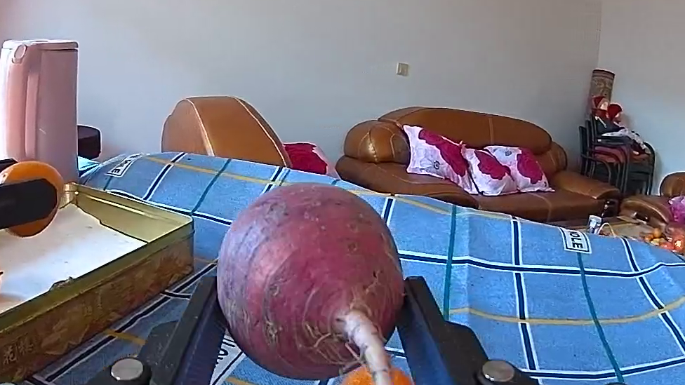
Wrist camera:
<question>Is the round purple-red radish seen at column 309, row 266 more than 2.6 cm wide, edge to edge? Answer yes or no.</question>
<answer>Yes</answer>
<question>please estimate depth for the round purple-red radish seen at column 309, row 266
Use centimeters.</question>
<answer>9.2</answer>
